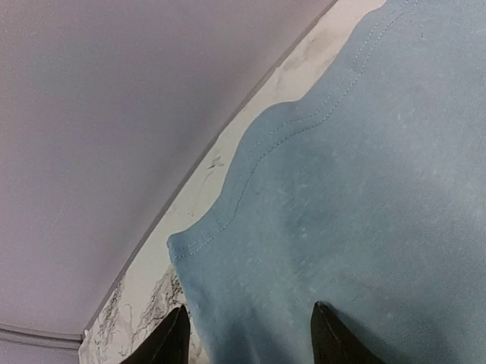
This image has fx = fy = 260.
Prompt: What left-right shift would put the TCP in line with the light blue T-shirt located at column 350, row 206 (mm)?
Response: Something like 41 millimetres to the right.

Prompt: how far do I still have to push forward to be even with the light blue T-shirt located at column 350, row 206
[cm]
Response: 2.5 centimetres from the fingertips.

